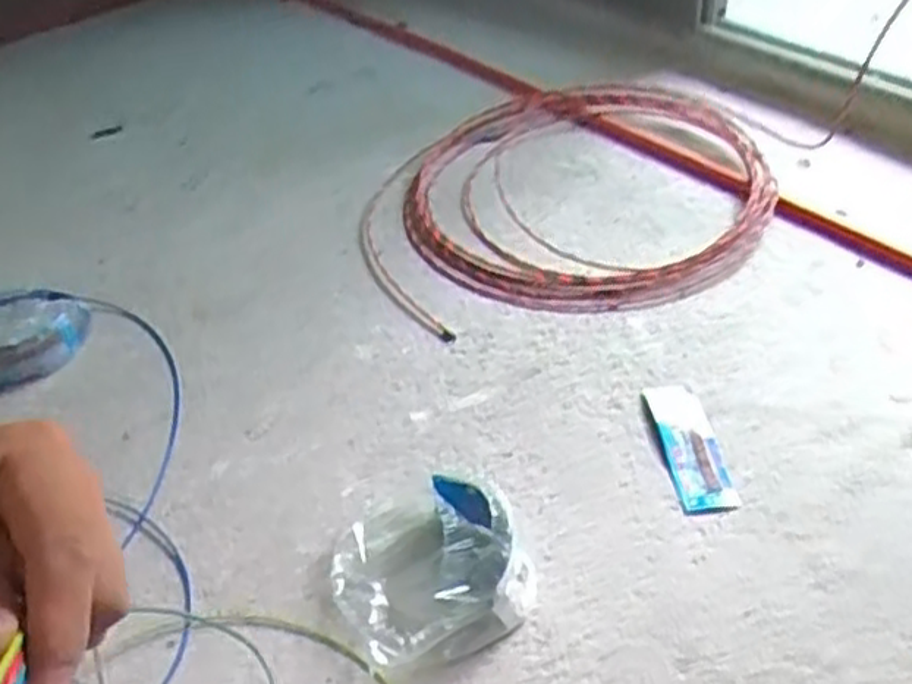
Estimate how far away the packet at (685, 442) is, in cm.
108.2
